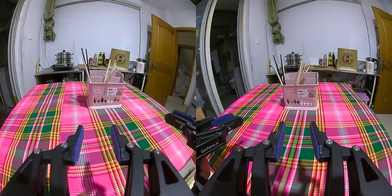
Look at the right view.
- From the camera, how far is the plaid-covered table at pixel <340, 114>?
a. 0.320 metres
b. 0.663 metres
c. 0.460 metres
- a
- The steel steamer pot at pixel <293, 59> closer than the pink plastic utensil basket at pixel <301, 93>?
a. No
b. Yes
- a
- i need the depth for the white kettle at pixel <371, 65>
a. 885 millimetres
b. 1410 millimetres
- a
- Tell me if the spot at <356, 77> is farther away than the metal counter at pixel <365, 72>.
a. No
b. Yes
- b
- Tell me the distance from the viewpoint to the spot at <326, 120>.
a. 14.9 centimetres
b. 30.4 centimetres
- b
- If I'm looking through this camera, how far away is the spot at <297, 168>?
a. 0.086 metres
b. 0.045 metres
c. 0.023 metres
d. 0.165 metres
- d
